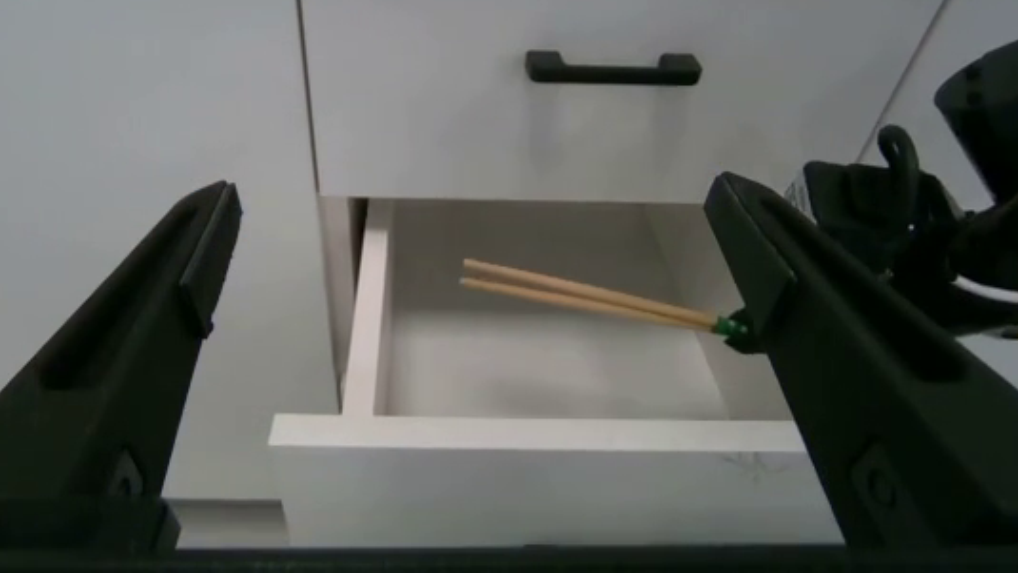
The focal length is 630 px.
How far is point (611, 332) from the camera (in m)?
0.57
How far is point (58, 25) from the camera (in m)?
0.36
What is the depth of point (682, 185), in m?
0.43
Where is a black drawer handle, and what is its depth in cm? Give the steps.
Location: (676, 71)
Edges: (525, 66), (700, 69)
Size in the image = √((700 − 525)² + (69 − 66)²) = 175 px
Real size ≈ 10.2 cm
Distance from the camera = focal length × real size / size in the image = 630 × 10.2 / 175 = 36.7 cm
